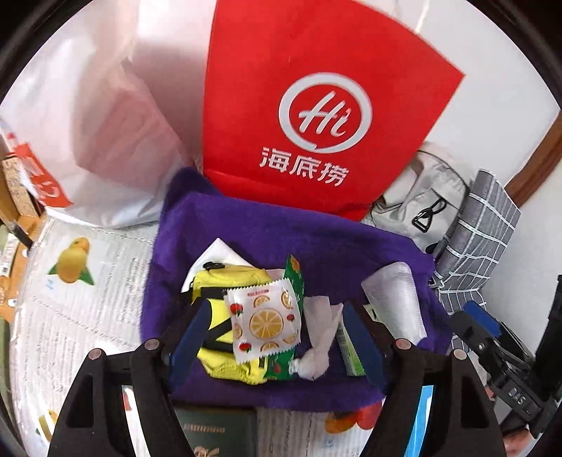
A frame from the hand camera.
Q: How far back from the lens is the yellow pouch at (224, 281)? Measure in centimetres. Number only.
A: 17.7
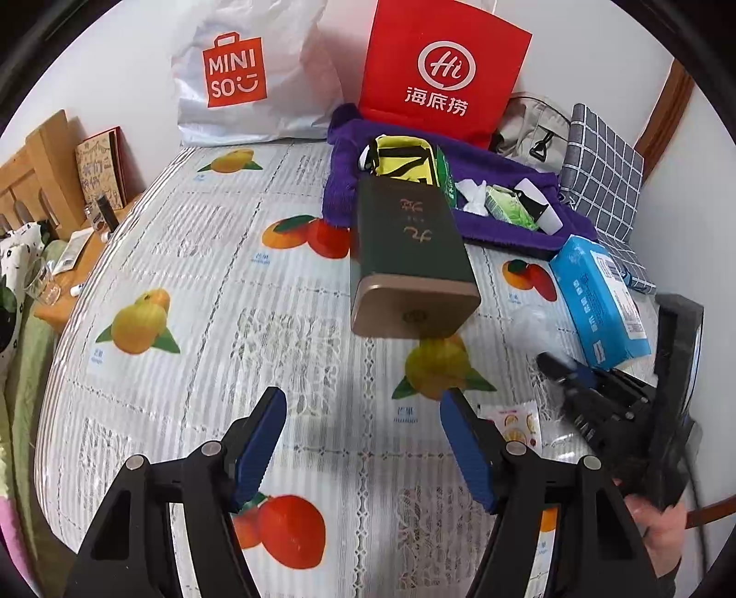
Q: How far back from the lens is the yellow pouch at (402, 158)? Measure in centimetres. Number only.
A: 29.0
